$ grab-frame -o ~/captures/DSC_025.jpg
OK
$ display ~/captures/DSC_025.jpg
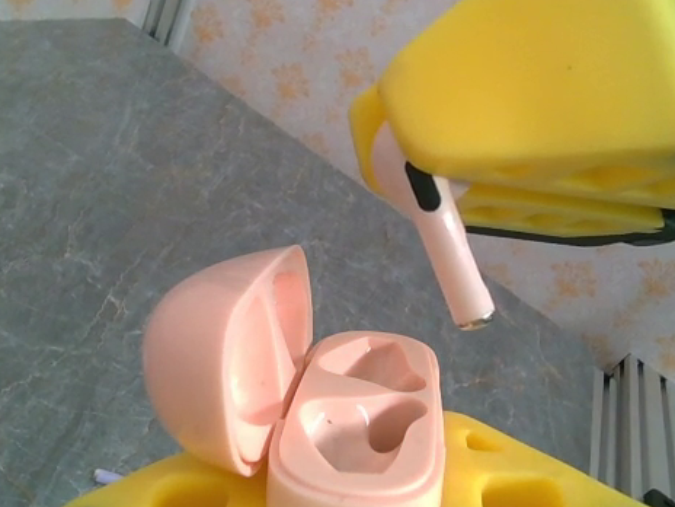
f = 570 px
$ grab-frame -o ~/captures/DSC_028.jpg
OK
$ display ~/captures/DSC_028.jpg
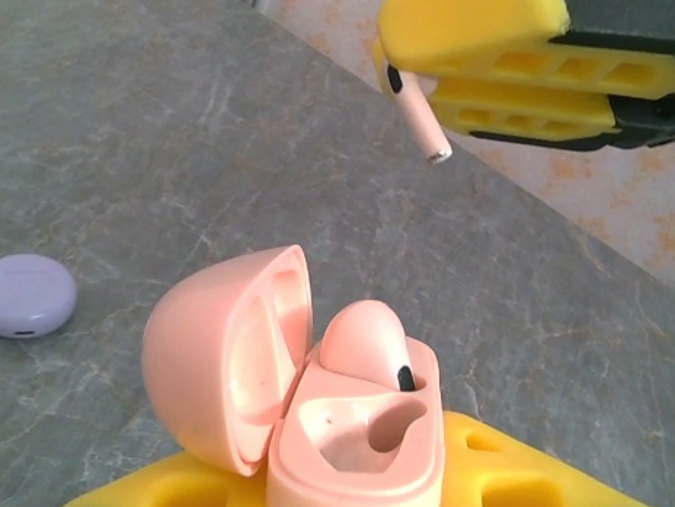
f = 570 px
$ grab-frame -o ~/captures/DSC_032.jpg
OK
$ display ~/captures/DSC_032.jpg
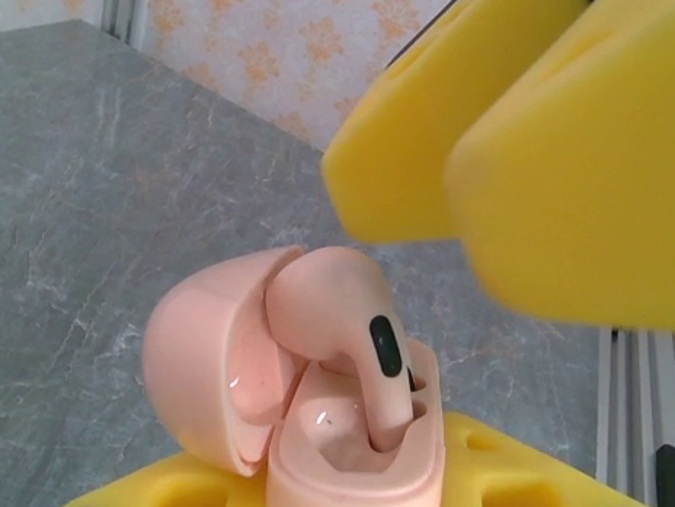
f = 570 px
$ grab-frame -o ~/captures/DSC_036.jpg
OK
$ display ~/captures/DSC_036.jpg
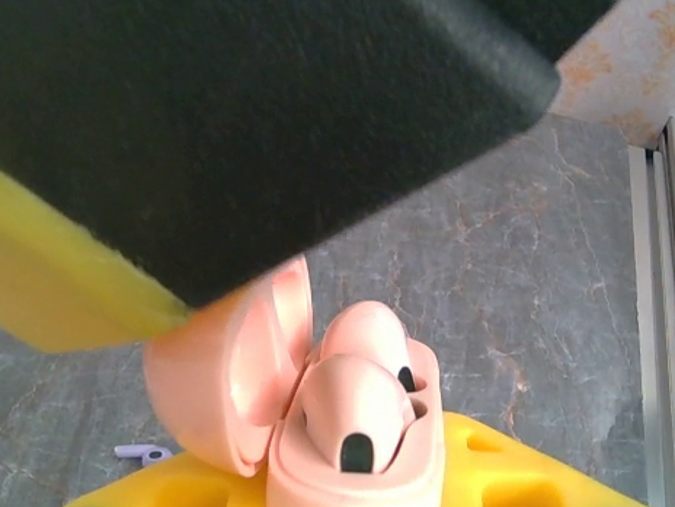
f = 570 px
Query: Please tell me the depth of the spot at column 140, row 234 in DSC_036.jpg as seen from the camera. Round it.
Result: 2 in.
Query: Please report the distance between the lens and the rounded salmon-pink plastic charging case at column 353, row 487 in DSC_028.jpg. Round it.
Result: 2 in.
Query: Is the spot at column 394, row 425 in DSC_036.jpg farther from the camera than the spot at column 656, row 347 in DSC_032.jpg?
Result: No.
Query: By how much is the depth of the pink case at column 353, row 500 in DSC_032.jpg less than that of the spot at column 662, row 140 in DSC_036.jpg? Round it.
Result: 21 in.
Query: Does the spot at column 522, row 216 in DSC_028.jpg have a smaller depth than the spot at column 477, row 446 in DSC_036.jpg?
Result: No.
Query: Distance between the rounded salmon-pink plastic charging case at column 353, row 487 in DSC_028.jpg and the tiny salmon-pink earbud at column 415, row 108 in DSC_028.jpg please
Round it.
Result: 3 in.
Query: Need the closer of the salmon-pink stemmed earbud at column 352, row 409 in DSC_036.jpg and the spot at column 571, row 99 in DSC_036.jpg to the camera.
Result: The salmon-pink stemmed earbud at column 352, row 409 in DSC_036.jpg.
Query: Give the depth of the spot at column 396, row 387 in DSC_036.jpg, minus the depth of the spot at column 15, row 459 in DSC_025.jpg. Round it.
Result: -8 in.
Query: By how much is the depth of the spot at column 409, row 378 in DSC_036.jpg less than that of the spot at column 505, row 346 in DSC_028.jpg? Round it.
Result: 14 in.
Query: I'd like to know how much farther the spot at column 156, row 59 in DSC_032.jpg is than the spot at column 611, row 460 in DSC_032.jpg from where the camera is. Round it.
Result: 9 in.
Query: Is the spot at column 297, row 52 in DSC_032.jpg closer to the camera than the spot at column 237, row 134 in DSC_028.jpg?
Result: No.
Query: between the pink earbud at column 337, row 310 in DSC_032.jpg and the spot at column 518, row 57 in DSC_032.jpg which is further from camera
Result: The spot at column 518, row 57 in DSC_032.jpg.
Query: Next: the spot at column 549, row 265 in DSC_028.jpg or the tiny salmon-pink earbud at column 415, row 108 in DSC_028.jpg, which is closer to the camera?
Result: The tiny salmon-pink earbud at column 415, row 108 in DSC_028.jpg.
